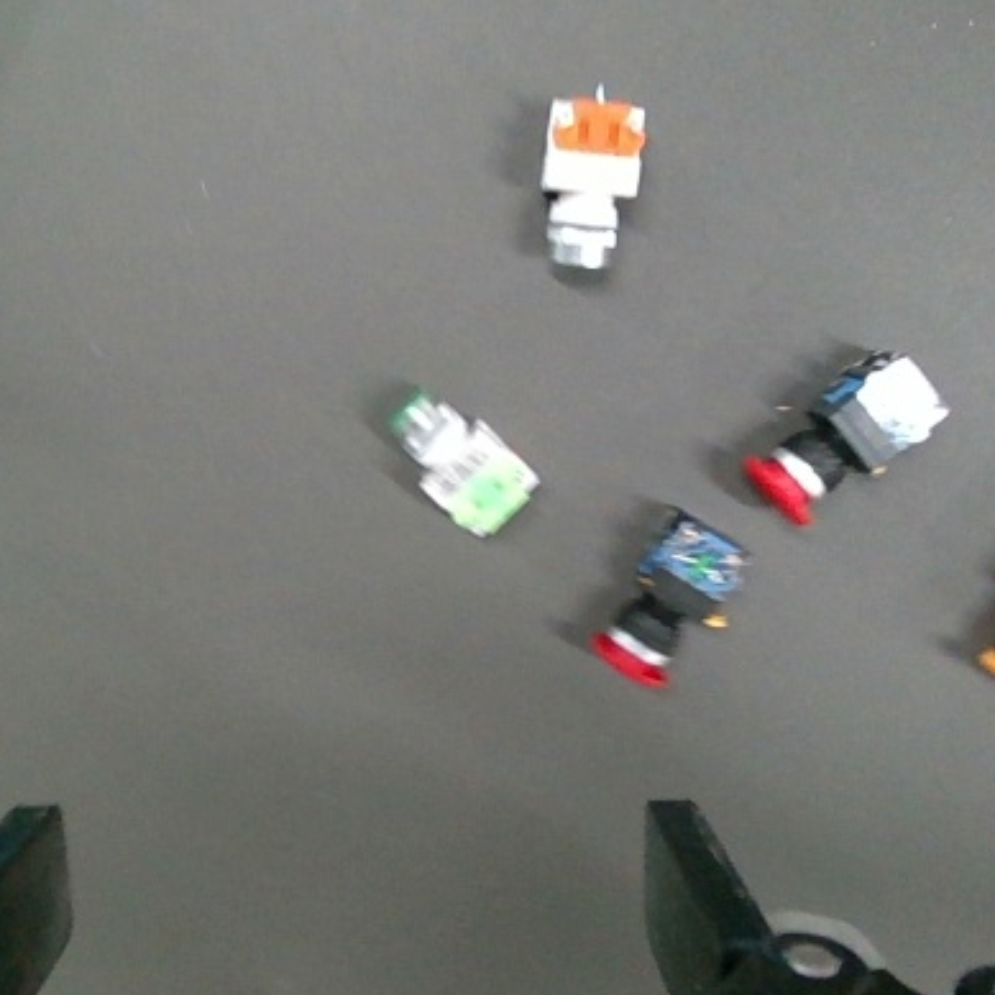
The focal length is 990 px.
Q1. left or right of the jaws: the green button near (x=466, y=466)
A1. Right, as far as I can tell.

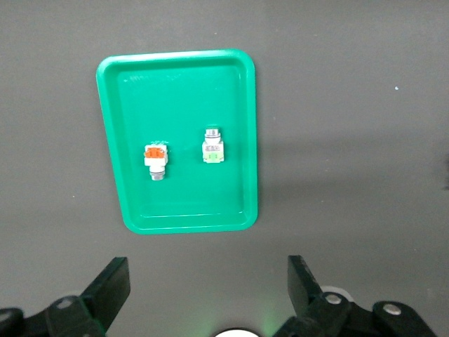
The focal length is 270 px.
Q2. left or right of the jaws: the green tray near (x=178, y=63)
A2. Left, as far as I can tell.

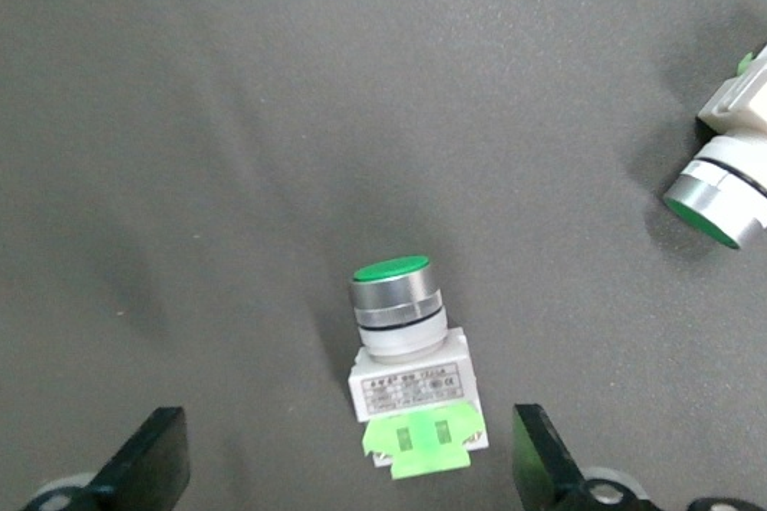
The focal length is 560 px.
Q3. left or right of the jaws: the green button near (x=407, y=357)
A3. Right, as far as I can tell.

